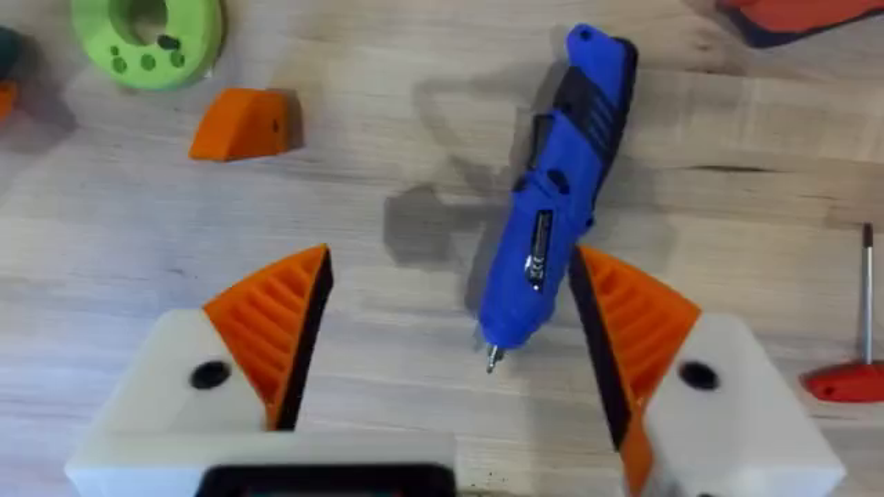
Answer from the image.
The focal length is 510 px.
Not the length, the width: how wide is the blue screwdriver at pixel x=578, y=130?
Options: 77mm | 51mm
51mm
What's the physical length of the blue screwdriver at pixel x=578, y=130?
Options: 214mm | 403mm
214mm
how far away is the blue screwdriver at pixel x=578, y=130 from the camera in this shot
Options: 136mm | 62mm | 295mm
295mm
